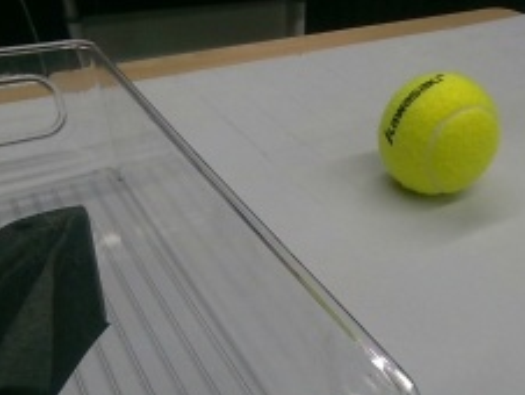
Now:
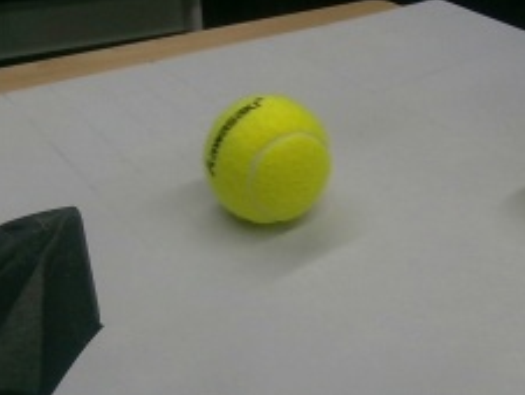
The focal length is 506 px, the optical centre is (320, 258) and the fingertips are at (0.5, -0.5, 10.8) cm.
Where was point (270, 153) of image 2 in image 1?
[451, 124]
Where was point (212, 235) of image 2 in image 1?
[379, 202]
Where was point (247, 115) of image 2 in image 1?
[430, 88]
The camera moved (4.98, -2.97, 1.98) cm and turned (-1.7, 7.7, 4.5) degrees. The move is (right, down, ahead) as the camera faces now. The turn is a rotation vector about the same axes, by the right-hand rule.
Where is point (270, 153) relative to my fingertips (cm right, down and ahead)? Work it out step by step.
Match in image 1: (451, 124)
Lens distortion: small
With the camera's turn undone = (451, 124) rotated by (1.7, -7.7, -4.5) degrees = (370, 104)
Parallax in x = 370 - 270 = 100 px
Pixels from centre = 370 - 320 = 50 px
Depth = (focal length × move right - pixels from centre × move ahead) / parallax = (506 × 4.98 - 50 × 1.98) / 100 = (2519.88 - 99) / 100 = 2420.88 / 100 = 24.2 cm
Right of the camera = (x - centre x) × depth / focal length = (270 - 320) × 24.2 / 506 = -2.4 cm
Down from the camera = (y - centre y) × depth / focal length = (153 - 258) × 24.2 / 506 = -5.0 cm
Offset = (right, down, depth) - fingertips = (-2.4, -5.0, 24.2) - (0.5, -0.5, 10.8) = (-2.9, -4.5, 13.4) cm
Would the fingertips close on that exact spot? no
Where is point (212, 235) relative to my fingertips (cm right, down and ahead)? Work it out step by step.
Match in image 1: (379, 202)
Lens distortion: small
With the camera's turn undone = (379, 202) rotated by (1.7, -7.7, -4.5) degrees = (306, 185)
Parallax in x = 306 - 212 = 94 px
Pixels from centre = 306 - 320 = -14 px
Depth = (focal length × move right - pixels from centre × move ahead) / parallax = (506 × 4.98 - (-14) × 1.98) / 94 = (2519.88 - (-27.72)) / 94 = 2547.6 / 94 = 27.1 cm
Right of the camera = (x - centre x) × depth / focal length = (212 - 320) × 27.1 / 506 = -5.8 cm
Down from the camera = (y - centre y) × depth / focal length = (235 - 258) × 27.1 / 506 = -1.2 cm
Offset = (right, down, depth) - fingertips = (-5.8, -1.2, 27.1) - (0.5, -0.5, 10.8) = (-6.3, -0.7, 16.3) cm
Would the fingertips close on that exact spot? no
